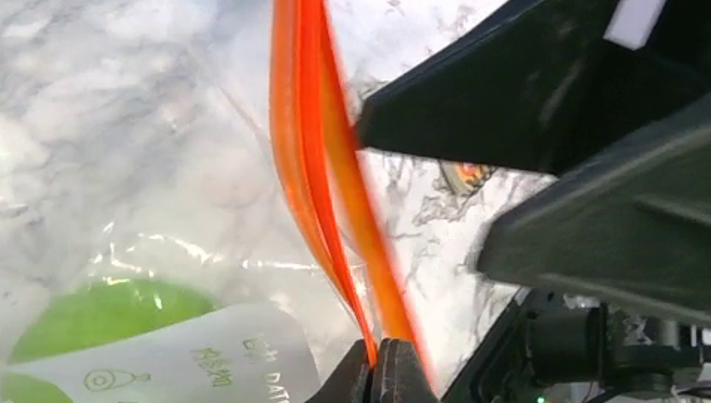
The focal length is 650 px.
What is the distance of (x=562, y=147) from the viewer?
0.712 ft

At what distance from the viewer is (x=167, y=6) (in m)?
0.341

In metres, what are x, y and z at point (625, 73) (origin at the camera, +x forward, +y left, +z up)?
(0.200, -0.084, 0.040)

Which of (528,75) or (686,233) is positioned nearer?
(686,233)

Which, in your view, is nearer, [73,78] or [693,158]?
[693,158]

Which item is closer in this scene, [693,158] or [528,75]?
[693,158]

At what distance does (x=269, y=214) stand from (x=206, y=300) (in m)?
0.064

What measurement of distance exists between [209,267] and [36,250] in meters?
0.081

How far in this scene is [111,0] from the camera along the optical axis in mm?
318

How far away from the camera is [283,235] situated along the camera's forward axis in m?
0.367

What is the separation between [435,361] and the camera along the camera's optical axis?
0.448 metres

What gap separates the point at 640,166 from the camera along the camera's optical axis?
125mm

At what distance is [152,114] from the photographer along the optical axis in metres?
0.321

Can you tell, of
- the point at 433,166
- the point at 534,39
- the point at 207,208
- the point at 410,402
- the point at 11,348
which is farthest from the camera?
the point at 433,166

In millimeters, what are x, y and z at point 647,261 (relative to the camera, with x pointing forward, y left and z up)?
(139, -66, -13)

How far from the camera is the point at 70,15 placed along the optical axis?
302 mm

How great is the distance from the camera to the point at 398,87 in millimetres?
184

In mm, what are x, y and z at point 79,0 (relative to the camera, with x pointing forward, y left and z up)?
(306, 121, 87)

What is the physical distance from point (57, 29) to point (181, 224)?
0.098 meters

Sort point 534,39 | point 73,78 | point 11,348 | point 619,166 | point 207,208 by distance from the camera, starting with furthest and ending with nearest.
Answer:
point 207,208, point 73,78, point 11,348, point 534,39, point 619,166

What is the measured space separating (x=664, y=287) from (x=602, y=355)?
364 mm

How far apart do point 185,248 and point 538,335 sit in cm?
32.1

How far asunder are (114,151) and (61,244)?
4.9 centimetres
